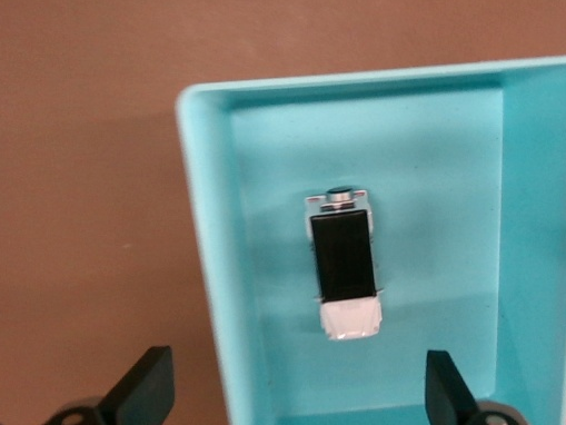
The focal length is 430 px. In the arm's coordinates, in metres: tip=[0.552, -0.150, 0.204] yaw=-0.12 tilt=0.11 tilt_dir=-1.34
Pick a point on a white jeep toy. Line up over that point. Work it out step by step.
White jeep toy: pixel (345, 258)
Where the gripper would land: (307, 229)
Error right in the picture ≈ 0.030 m
Error up in the picture ≈ -0.022 m
Picture right, in the arm's axes = (cos(yaw), sin(yaw)) = (cos(-0.12), sin(-0.12)) = (0.993, -0.120)
Picture up, in the arm's axes = (-sin(yaw), cos(yaw)) = (0.120, 0.993)
Move = error right · picture right + error up · picture up = 0.030 · (0.993, -0.120) + (-0.022) · (0.120, 0.993) = (0.027, -0.025) m
Target = tip + move = (0.552, -0.150) + (0.027, -0.025) = (0.579, -0.175) m
Length of the move = √(0.027² + (-0.025)²) = 0.037 m
Already lined up (within 0.02 m)? 0.037 ≥ 0.02, so no
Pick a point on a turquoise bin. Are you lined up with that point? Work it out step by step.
Turquoise bin: pixel (545, 225)
Where the gripper would land: (307, 229)
Error right in the picture ≈ 0.168 m
Error up in the picture ≈ 0.012 m
Picture right, in the arm's axes = (cos(yaw), sin(yaw)) = (cos(-0.12), sin(-0.12)) = (0.993, -0.120)
Picture up, in the arm's axes = (-sin(yaw), cos(yaw)) = (0.120, 0.993)
Move = error right · picture right + error up · picture up = 0.168 · (0.993, -0.120) + 0.012 · (0.120, 0.993) = (0.168, -0.008) m
Target = tip + move = (0.552, -0.150) + (0.168, -0.008) = (0.720, -0.158) m
Length of the move = √(0.168² + (-0.008)²) = 0.168 m
Lined up (within 0.02 m)? 0.168 ≥ 0.02, so no
